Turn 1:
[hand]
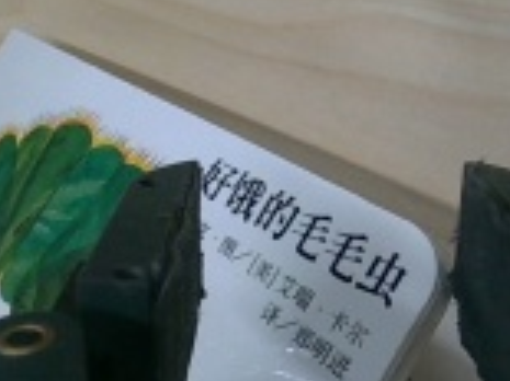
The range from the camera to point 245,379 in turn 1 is 0.134 m.
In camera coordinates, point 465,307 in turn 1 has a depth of 0.099 m.
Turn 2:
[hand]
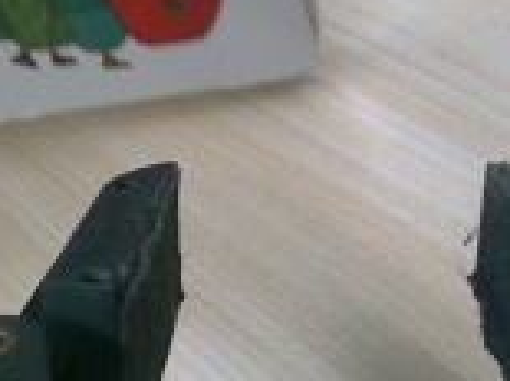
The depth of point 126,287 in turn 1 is 0.072 m.
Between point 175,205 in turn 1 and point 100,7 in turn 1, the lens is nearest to point 175,205 in turn 1.
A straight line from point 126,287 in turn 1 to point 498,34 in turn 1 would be 0.121 m long.
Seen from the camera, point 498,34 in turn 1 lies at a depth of 0.161 m.
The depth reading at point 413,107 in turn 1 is 0.166 m.
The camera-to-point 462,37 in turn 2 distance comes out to 0.168 m.
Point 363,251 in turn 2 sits 0.155 m from the camera.
